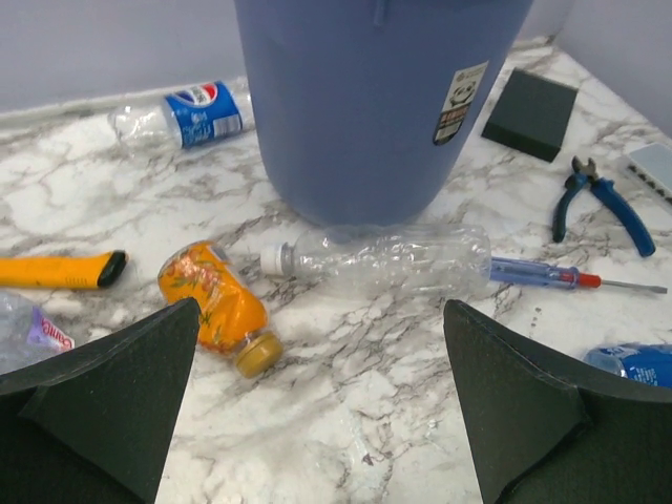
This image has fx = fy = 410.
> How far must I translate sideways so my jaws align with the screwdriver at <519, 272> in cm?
right 19.0
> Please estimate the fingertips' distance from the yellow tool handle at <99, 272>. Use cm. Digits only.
30.5
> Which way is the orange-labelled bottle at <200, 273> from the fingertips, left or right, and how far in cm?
left 10.7
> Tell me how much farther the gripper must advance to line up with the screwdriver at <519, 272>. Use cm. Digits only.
17.4
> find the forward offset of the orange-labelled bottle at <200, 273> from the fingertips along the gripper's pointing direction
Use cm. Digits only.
12.3
